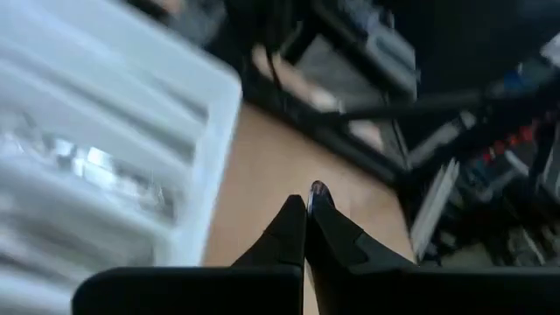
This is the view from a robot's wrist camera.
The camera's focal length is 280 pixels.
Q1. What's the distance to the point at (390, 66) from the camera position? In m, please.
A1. 0.727m

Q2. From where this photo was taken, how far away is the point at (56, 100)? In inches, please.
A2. 7.9in

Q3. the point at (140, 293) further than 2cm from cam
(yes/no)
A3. yes

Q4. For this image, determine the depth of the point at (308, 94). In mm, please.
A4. 492mm

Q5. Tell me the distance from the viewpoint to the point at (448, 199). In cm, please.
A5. 44.5cm

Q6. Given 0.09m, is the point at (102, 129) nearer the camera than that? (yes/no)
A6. no

